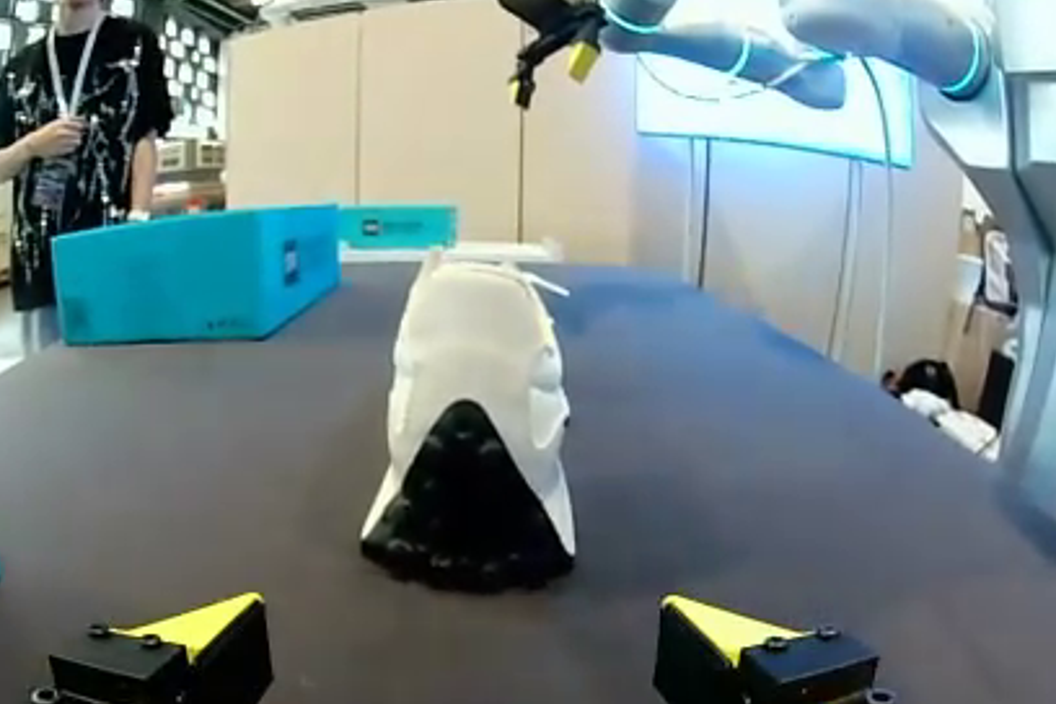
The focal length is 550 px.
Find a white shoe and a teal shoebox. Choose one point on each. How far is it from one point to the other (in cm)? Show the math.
White shoe: pixel (474, 513), depth ~ 19.9 cm
Teal shoebox: pixel (203, 275), depth ~ 53.6 cm
Offset across the image ~ 33.8 cm
Depth offset = 53.6 - 19.9 = 33.7 cm
Total distance = sqrt(offset across the image**2 + depth offset**2) = sqrt(33.8**2 + 33.7**2) = 47.7 cm
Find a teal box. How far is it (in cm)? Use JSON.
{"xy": [363, 223], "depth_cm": 188.0}
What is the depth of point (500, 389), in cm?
18.9
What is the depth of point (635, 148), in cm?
209.6
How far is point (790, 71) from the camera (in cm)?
66.5
